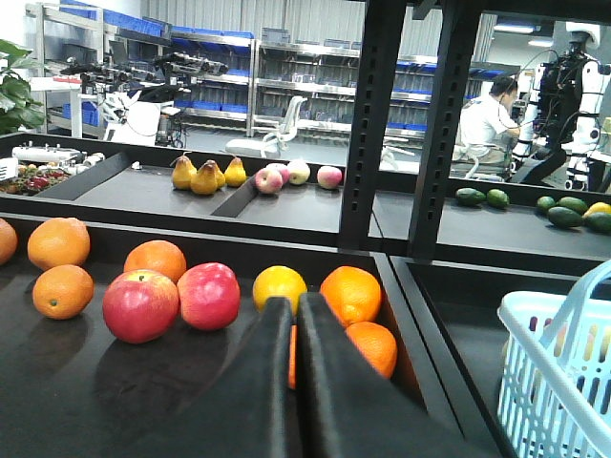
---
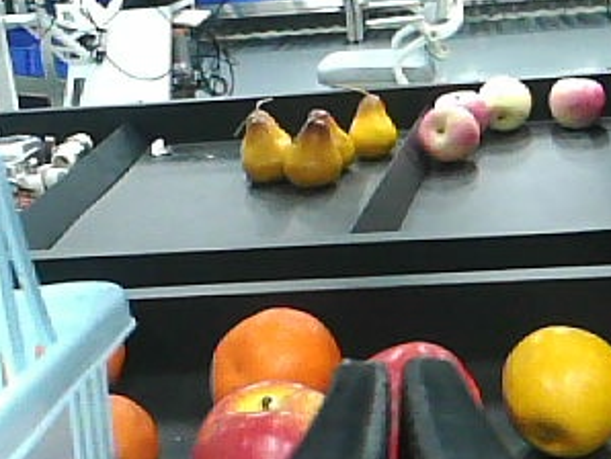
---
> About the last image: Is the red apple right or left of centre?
right
